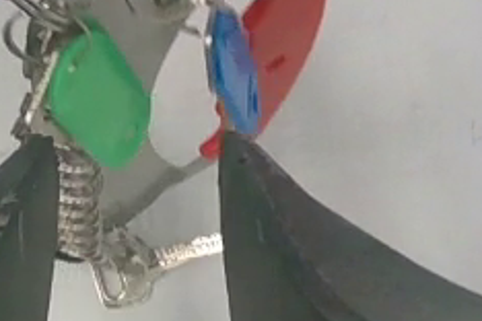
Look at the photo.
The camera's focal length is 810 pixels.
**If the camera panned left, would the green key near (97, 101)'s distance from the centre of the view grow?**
no

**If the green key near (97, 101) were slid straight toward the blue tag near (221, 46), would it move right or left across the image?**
right

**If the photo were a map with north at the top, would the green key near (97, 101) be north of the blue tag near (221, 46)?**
no

